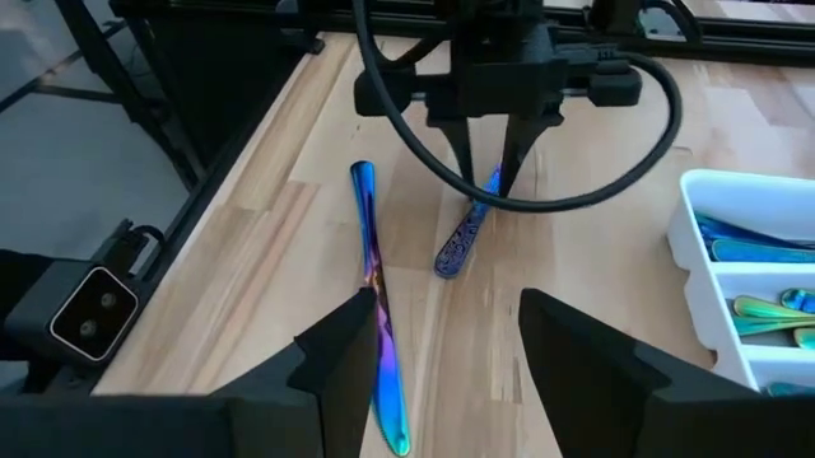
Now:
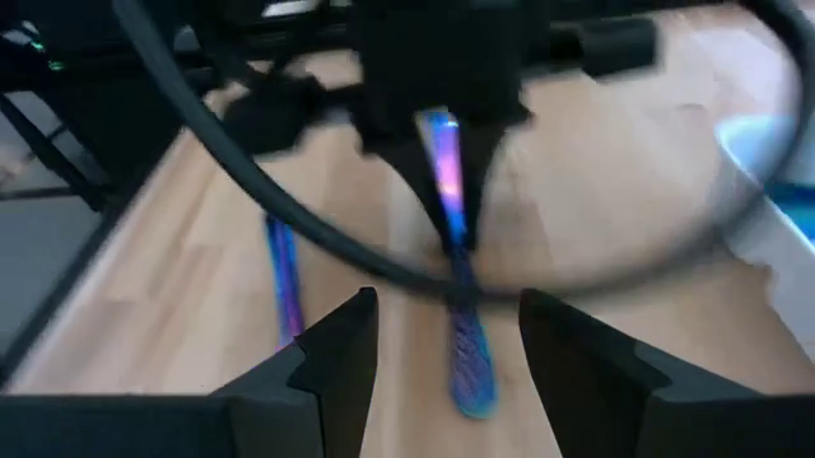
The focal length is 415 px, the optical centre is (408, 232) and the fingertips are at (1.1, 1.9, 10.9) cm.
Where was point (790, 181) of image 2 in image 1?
[723, 220]
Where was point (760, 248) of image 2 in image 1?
[686, 258]
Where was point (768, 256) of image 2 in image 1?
[689, 264]
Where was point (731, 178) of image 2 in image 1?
[681, 212]
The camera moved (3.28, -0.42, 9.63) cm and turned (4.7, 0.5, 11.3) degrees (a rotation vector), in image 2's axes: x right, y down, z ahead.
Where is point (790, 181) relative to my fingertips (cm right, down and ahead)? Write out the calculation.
Match in image 1: (723, 220)
Lens distortion: small
Corrected for the turn = (723, 220) rotated by (-4.7, -0.5, -11.3) degrees = (711, 193)
Shift in x = 711 − 790 = -79 px
Pixels from centre = 711 − 408 = 303 px
Depth = (focal length × move right − pixels from centre × move ahead) / shift = (415 × 3.28 − 303 × 9.63) / (-79) = (1361.2 − 2917.89) / (-79) = -1556.69 / (-79) = 19.7 cm
Right of the camera ≈ 18.4 cm
Down from the camera ≈ -2.5 cm
Offset = (right, down, depth) − fingertips = (18.4, -2.5, 19.7) − (1.1, 1.9, 10.9) = (17.3, -4.4, 8.8) cm
If I closed now, would that point be between the fingertips? no
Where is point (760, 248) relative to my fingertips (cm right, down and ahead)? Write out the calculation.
Match in image 1: (686, 258)
Lens distortion: small
Corrected for the turn = (686, 258) rotated by (-4.7, -0.5, -11.3) degrees = (685, 237)
Shift in x = 685 − 760 = -75 px
Pixels from centre = 685 − 408 = 277 px
Depth = (focal length × move right − pixels from centre × move ahead) / shift = (415 × 3.28 − 277 × 9.63) / (-75) = (1361.2 − 2667.51) / (-75) = -1306.31 / (-75) = 17.4 cm
Right of the camera ≈ 15.0 cm
Down from the camera ≈ 0.7 cm
Offset = (right, down, depth) − fingertips = (15.0, 0.7, 17.4) − (1.1, 1.9, 10.9) = (13.9, -1.2, 6.5) cm
If I closed now, would that point be between the fingertips? no
